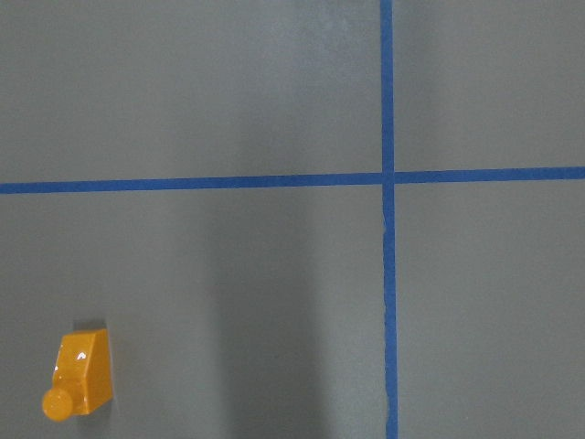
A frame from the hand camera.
From the viewpoint of this photo, pixel x=36, y=389 is 15.5 inches away.
From the viewpoint of this photo, pixel x=249, y=275 is 14.6 inches away.
From where the picture was taken, pixel x=165, y=154 is about 15.0 inches away.
A straight line from pixel x=157, y=338 to pixel x=17, y=96 would be 10.4 inches long.
From the lens, pixel x=157, y=338 is about 15.0 inches away.
Going straight from pixel x=36, y=389 to pixel x=165, y=154 covers 9.9 inches.
From the viewpoint of this photo, pixel x=17, y=96 is 15.7 inches away.
In camera coordinates, pixel x=418, y=89 has a depth of 14.0 inches.
